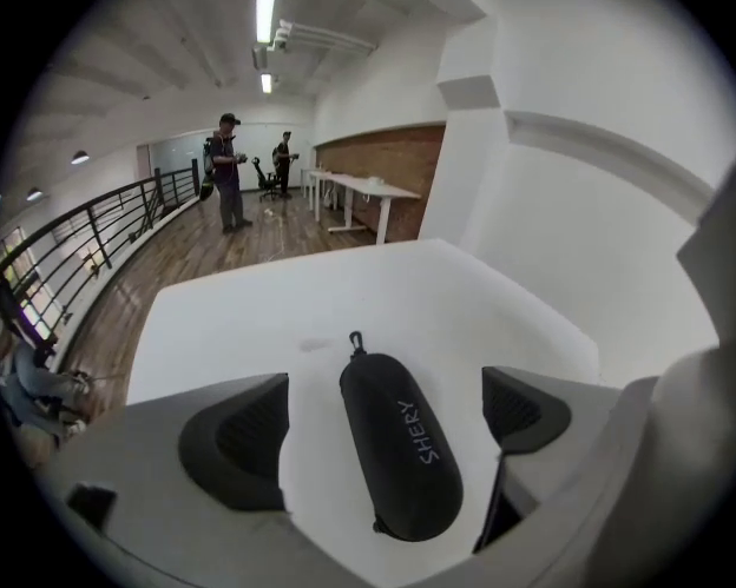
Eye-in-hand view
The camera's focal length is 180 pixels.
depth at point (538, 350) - 25 centimeters
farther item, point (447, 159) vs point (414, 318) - point (447, 159)
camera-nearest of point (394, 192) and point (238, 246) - point (394, 192)
